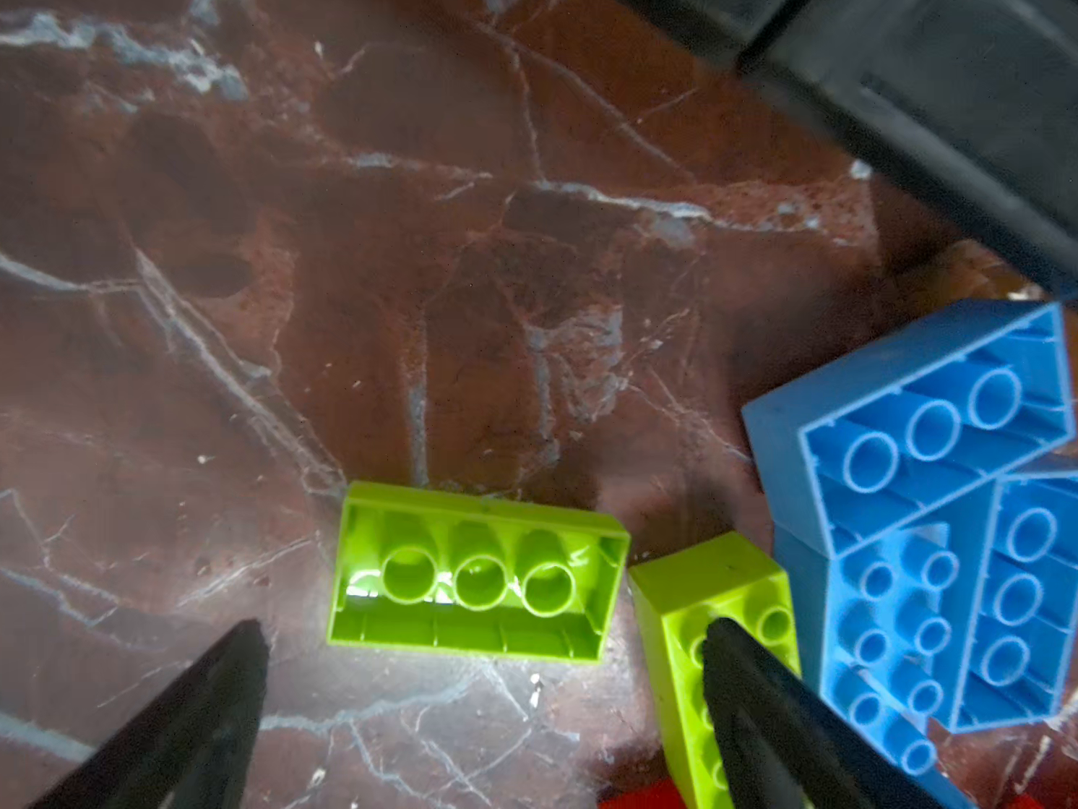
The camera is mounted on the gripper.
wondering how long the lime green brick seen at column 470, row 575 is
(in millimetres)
~64 millimetres
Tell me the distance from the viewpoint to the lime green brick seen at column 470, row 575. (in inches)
~4.4 inches
